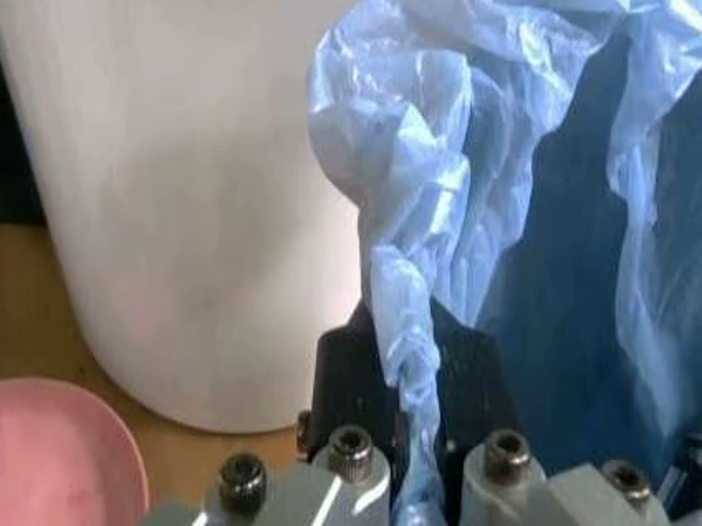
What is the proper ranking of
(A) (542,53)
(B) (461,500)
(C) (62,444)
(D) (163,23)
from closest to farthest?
1. (B) (461,500)
2. (A) (542,53)
3. (D) (163,23)
4. (C) (62,444)

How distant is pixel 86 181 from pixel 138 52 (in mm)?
101

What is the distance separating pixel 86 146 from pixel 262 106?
0.394 ft

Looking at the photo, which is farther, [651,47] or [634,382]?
[634,382]

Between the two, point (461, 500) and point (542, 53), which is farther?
point (542, 53)

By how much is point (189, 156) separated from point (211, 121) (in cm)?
2.4

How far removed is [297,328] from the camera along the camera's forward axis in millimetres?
395

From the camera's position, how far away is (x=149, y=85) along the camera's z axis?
0.29 meters

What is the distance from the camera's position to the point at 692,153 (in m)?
0.18

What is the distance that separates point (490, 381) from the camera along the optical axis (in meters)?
0.11

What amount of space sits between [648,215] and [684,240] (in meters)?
0.02

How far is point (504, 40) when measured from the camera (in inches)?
4.73

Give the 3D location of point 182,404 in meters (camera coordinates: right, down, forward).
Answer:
(-0.139, 0.088, 0.440)

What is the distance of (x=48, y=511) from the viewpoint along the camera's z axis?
0.39 m

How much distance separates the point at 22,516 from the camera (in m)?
0.39

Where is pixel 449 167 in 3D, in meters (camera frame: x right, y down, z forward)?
(0.020, -0.014, 0.111)

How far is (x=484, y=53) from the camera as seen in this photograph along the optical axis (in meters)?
0.12

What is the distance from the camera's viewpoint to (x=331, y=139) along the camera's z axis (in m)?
0.12

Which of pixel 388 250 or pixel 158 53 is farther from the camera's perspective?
pixel 158 53

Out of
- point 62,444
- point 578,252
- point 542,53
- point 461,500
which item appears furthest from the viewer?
point 62,444

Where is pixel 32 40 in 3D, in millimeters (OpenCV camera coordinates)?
(-180, -94, 309)

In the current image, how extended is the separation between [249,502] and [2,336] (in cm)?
48.3

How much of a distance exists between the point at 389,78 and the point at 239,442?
376 mm
